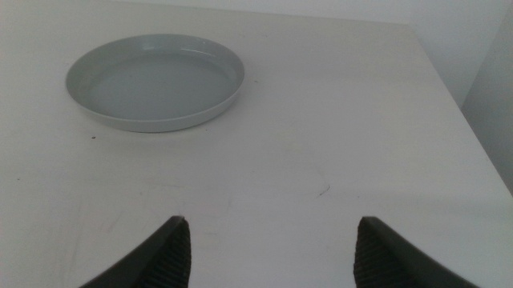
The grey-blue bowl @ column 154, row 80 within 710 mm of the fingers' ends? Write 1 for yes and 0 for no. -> 1
